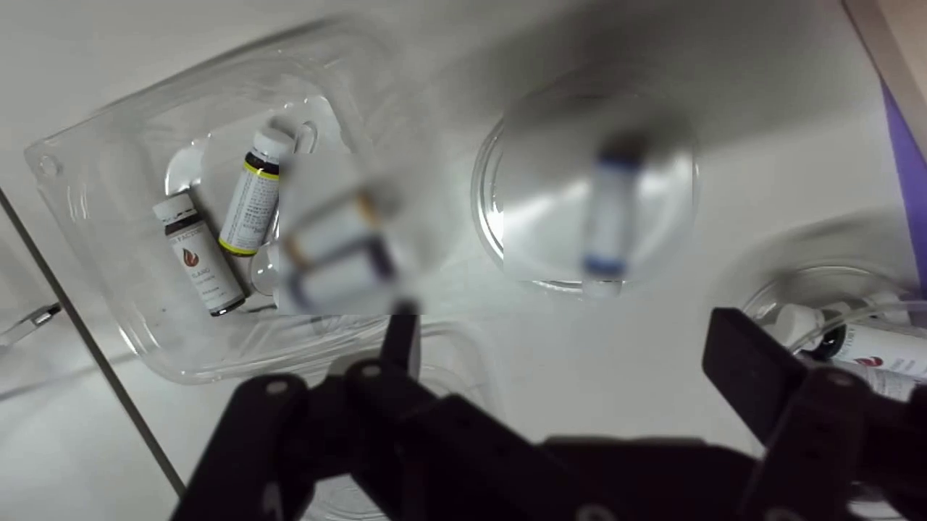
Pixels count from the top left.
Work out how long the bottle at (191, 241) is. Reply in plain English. Probably 3.0 inches.
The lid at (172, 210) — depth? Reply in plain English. Roughly 12.8 inches from the viewpoint.
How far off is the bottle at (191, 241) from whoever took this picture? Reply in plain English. About 12.9 inches.
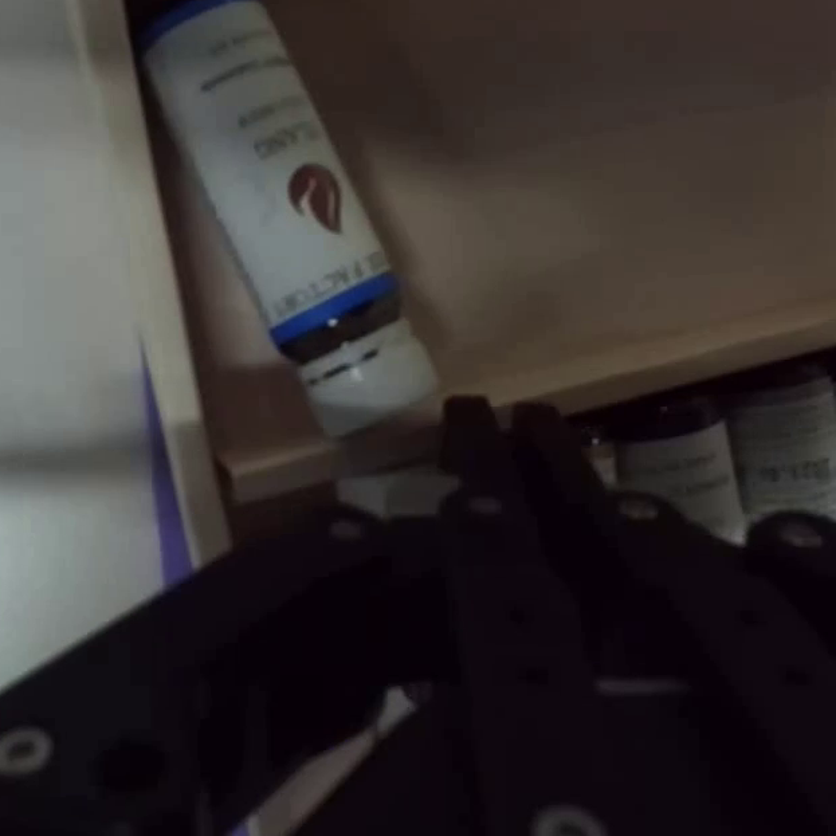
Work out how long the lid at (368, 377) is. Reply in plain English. Probably 0.9 inches.
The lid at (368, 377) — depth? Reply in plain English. Roughly 6.6 inches from the viewpoint.
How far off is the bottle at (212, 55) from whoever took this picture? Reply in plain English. About 6.3 inches.
